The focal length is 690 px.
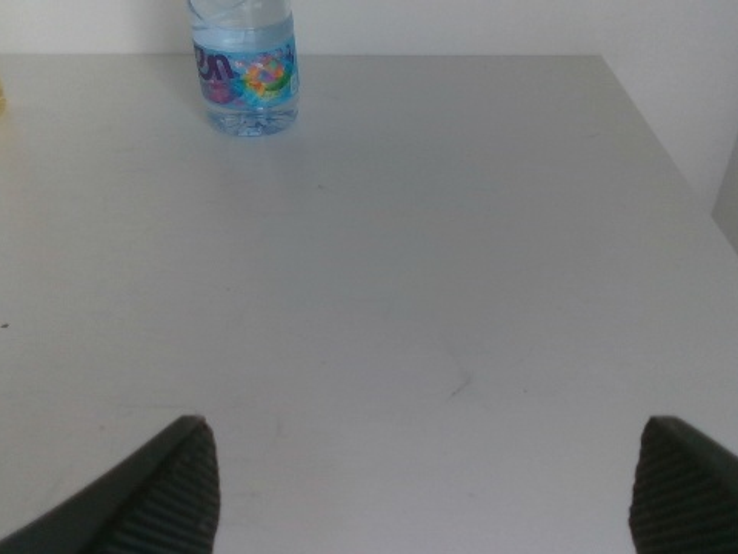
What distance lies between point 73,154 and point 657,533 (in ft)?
1.458

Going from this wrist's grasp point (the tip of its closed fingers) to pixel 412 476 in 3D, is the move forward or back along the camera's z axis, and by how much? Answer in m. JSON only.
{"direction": "forward", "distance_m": 0.143}

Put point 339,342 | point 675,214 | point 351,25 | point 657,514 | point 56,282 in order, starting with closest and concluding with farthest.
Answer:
point 657,514 → point 339,342 → point 56,282 → point 675,214 → point 351,25

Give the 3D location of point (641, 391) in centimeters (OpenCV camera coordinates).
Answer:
(11.7, 4.9, 29.8)

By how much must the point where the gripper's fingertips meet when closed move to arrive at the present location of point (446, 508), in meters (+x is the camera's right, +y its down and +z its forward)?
(0.018, 0.051, 0.132)

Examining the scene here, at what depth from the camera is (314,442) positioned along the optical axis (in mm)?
274

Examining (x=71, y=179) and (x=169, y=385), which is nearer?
(x=169, y=385)

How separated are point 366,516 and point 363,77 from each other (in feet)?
1.345

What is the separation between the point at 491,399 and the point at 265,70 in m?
0.273

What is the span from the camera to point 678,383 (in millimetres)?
301

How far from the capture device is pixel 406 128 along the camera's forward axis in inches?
19.58

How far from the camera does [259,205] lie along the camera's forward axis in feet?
1.360

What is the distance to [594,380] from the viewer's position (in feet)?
0.993

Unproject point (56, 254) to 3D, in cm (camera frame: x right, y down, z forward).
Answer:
(-16.6, -1.2, 37.4)

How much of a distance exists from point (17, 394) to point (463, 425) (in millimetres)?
186

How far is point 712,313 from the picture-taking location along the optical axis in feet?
1.113

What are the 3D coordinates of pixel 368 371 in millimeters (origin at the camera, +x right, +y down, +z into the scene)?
(0, 42, 305)

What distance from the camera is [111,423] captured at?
282 mm

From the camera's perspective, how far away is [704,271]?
1.200ft

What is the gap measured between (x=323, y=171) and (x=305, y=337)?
158mm

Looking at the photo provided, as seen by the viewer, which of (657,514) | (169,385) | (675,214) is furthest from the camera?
(675,214)

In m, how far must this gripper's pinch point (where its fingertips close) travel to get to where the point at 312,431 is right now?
0.166

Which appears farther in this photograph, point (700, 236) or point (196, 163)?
point (196, 163)

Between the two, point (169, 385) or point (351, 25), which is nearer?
point (169, 385)

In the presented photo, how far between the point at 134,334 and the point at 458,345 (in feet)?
0.492

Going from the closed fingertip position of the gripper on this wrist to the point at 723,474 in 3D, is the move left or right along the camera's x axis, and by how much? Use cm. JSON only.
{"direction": "right", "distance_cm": 3.8}

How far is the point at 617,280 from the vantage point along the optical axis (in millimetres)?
359
